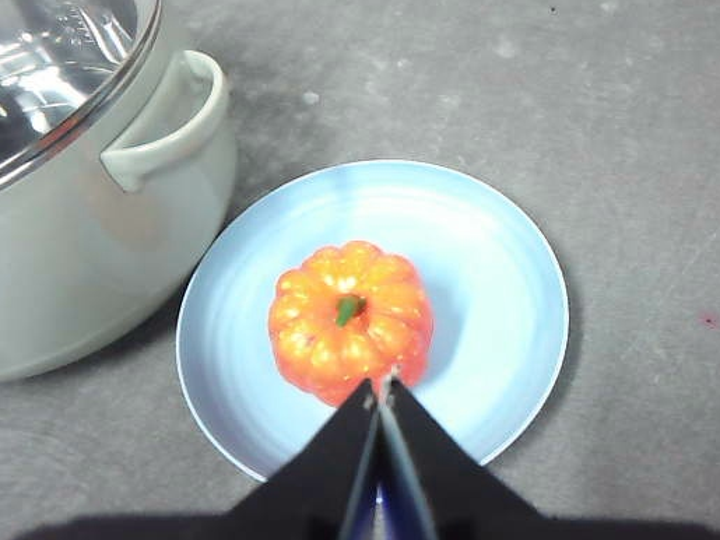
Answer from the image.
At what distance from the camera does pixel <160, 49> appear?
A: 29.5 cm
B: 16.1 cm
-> A
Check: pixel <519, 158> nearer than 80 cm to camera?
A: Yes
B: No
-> A
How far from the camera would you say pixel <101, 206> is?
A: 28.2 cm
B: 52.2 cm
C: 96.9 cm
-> A
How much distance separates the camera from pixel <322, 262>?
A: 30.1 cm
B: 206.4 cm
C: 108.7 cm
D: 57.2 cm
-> A
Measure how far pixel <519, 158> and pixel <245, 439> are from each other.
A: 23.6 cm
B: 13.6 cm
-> A
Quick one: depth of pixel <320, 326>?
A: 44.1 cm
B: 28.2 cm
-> B
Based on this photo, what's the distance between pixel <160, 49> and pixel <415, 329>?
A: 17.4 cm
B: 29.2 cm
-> A
